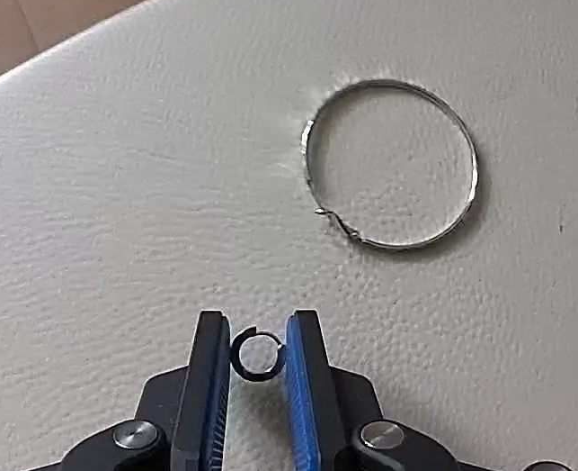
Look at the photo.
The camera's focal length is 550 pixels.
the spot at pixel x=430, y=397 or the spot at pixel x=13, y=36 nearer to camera The spot at pixel x=430, y=397.
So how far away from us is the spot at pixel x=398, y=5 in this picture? 165 mm.
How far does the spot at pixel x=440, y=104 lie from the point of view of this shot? 157 mm.
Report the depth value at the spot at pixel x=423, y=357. 140 mm.
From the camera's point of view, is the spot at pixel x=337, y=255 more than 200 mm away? No.
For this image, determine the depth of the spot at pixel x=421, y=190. 150 mm.
